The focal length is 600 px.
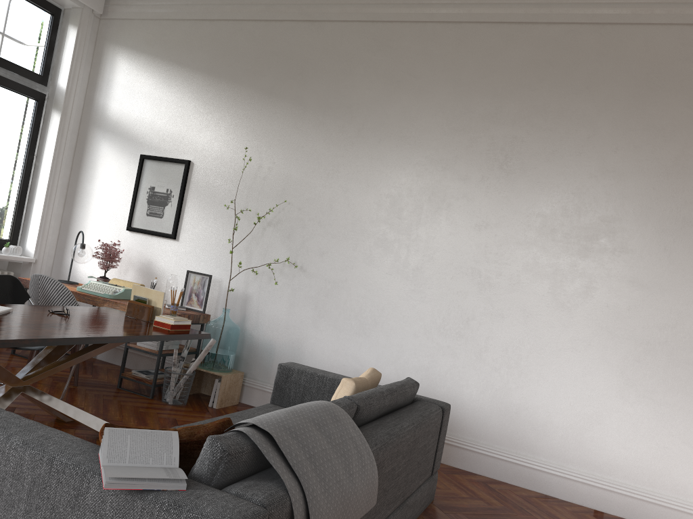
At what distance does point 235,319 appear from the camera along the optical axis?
573cm

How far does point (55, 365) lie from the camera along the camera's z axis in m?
3.64

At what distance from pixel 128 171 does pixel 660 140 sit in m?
5.02

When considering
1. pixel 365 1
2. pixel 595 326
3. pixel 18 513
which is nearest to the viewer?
pixel 18 513

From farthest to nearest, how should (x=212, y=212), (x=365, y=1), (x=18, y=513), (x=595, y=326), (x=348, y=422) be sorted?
(x=212, y=212)
(x=365, y=1)
(x=595, y=326)
(x=348, y=422)
(x=18, y=513)

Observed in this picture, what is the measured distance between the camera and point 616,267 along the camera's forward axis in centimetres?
451

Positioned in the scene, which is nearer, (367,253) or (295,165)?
(367,253)

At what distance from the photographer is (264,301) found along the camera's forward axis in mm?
5625

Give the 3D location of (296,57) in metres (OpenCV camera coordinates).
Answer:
(-0.48, -2.04, 5.70)

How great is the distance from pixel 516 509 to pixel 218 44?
5.03 m

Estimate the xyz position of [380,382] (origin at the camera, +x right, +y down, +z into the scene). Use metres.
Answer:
(0.29, 0.94, 5.13)

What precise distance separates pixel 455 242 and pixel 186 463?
3413mm

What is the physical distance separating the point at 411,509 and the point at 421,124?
3179 millimetres

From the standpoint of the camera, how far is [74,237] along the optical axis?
659 cm

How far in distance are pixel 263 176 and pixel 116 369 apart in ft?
7.93

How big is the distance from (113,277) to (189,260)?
98cm

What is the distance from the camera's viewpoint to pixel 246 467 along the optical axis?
1.94 m

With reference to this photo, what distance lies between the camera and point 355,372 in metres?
5.23

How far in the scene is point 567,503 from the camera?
175 inches

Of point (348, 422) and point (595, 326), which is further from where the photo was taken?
point (595, 326)

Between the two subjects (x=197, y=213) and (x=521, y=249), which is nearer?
(x=521, y=249)

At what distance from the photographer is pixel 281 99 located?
5.72 metres

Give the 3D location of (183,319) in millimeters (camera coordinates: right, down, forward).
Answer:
(-1169, 335, 4292)
